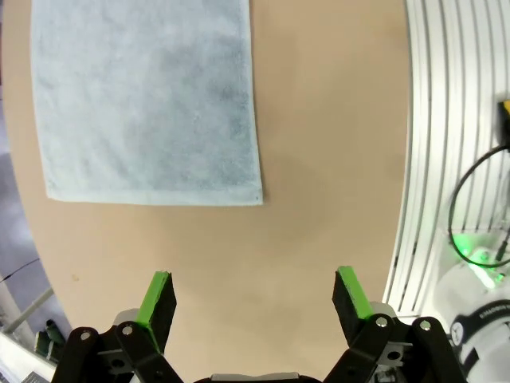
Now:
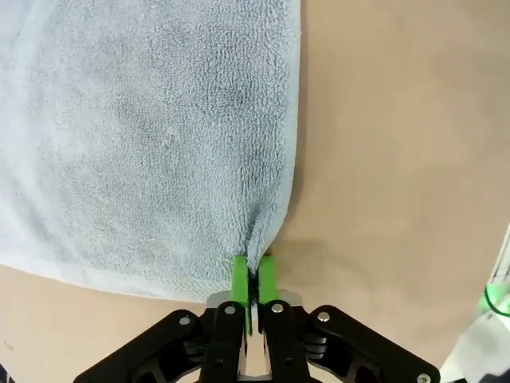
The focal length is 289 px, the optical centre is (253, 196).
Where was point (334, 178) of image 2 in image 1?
[272, 131]
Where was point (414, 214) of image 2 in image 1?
[321, 149]
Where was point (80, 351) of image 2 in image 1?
[136, 259]
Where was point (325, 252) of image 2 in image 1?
[273, 171]
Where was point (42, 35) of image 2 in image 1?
[125, 66]
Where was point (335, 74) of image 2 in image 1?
[266, 81]
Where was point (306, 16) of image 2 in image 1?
[251, 55]
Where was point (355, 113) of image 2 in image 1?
[278, 98]
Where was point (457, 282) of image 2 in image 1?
[367, 197]
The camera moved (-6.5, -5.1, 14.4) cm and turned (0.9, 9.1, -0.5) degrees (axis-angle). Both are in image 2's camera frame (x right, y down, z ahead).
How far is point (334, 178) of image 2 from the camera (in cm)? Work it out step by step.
Same point in image 1: (272, 131)
Lens distortion: small
With the camera's turn undone = (272, 131) rotated by (-0.9, -9.1, 0.5) degrees = (227, 136)
Disparity in x = 227 - 334 = -107 px
Pixels from centre = 227 - 253 = -26 px
Depth = (focal length * move right - pixels from centre * move ahead) / disparity = (289 * (-6.5) - (-26) * 14.4) / (-107) = (-1878.5 - (-374.4)) / (-107) = -1504.1 / (-107) = 14.1 cm
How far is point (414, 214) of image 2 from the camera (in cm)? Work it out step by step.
Same point in image 1: (321, 149)
Lens distortion: too large to triangulate
Depth: about 13.9 cm
